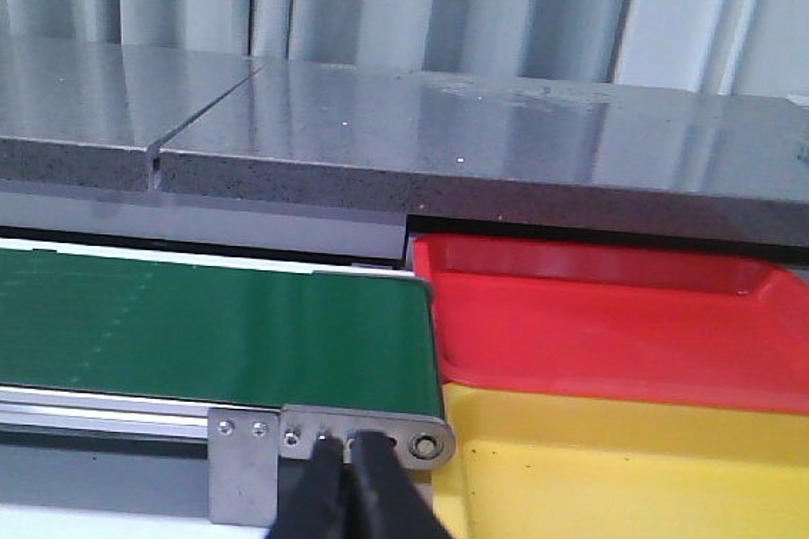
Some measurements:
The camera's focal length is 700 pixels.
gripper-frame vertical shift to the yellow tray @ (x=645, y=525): down 6 in
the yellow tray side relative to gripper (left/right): right
